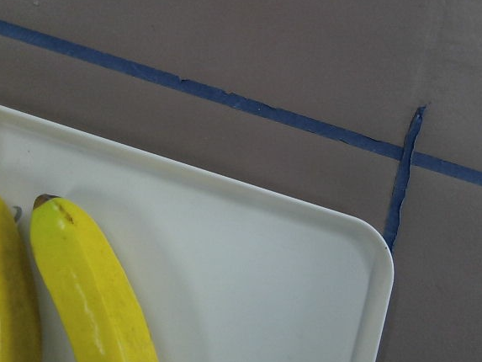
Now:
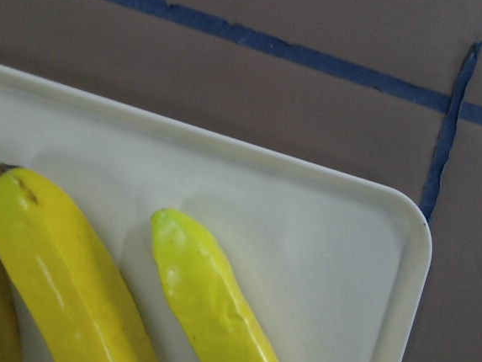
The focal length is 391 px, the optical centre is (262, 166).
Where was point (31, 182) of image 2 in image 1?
[69, 206]
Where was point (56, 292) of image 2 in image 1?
[82, 293]
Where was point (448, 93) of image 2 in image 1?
[401, 145]
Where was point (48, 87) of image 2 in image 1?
[86, 138]
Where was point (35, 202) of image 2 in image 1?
[71, 222]
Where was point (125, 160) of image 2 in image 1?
[141, 195]
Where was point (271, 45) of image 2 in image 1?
[259, 108]
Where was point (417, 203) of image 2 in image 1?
[380, 232]
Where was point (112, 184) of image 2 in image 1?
[129, 214]
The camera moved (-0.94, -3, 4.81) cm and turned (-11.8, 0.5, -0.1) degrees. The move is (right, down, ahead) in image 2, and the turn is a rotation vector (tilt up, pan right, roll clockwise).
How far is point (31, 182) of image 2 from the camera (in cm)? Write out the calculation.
In image 1: (69, 206)
Lens distortion: small
With the camera's turn undone = (69, 206) rotated by (11.8, -0.5, 0.1) degrees = (65, 125)
Shift in y = 125 - 182 = -57 px
Pixels from centre = 125 - 166 = -41 px
Depth = (focal length * move down - pixels from centre * move ahead) / shift = (391 * (-3) - (-41) * 4.81) / (-57) = (-1173 - (-197.21)) / (-57) = -975.79 / (-57) = 17.1 cm
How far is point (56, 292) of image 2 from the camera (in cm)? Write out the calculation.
In image 1: (82, 293)
Lens distortion: small
With the camera's turn undone = (82, 293) rotated by (11.8, -0.5, 0.1) degrees = (86, 208)
Shift in y = 208 - 292 = -84 px
Pixels from centre = 208 - 166 = 42 px
Depth = (focal length * move down - pixels from centre * move ahead) / shift = (391 * (-3) - 42 * 4.81) / (-84) = (-1173 - 202.02) / (-84) = -1375.02 / (-84) = 16.4 cm
